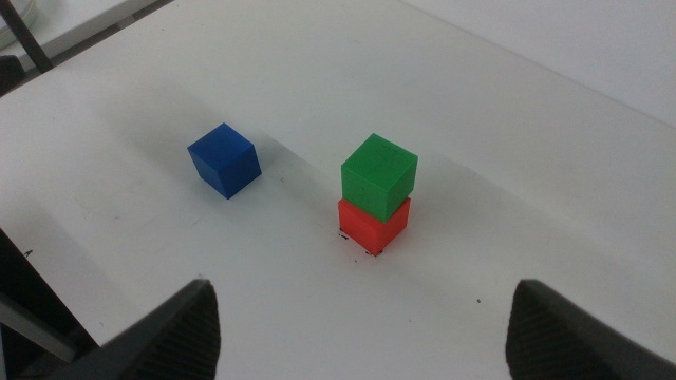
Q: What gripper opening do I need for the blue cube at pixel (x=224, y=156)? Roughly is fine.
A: It's about 68 mm across.
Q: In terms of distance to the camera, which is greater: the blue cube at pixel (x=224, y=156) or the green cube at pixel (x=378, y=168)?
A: The more distant is the blue cube.
